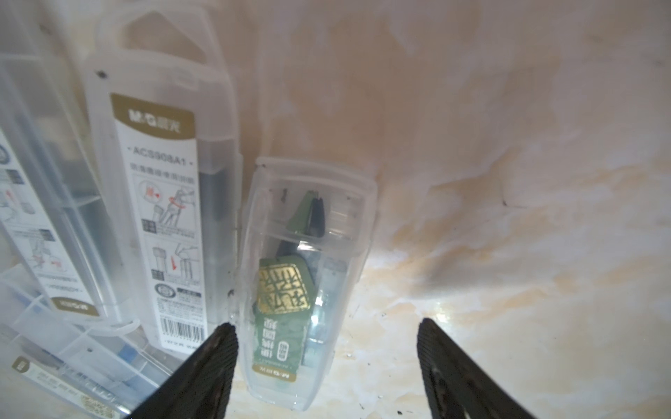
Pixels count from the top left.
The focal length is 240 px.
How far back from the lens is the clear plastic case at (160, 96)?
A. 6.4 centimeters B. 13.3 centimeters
A.

